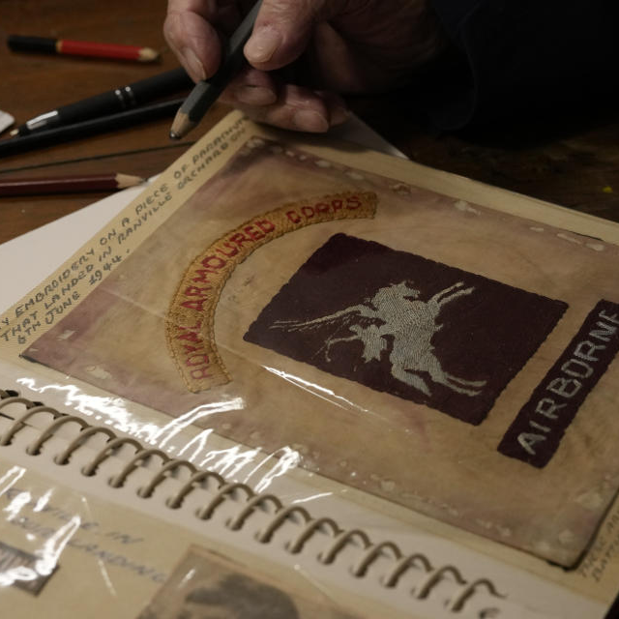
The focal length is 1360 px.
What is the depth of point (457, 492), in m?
0.427
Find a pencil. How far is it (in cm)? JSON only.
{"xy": [33, 186], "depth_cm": 55.2}
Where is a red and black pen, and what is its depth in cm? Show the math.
Location: (80, 48)
Edges: (7, 41), (158, 54)
Apparent span = √((158 - 7)² + (54 - 41)²) = 152 px
Real span ≈ 7.0 cm
Depth = focal length · real span / apparent span = 1360 · 7.0 / 152 = 62.6 cm
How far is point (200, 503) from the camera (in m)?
0.425
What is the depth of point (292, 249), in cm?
50.7
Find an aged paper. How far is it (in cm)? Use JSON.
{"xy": [425, 379], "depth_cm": 45.9}
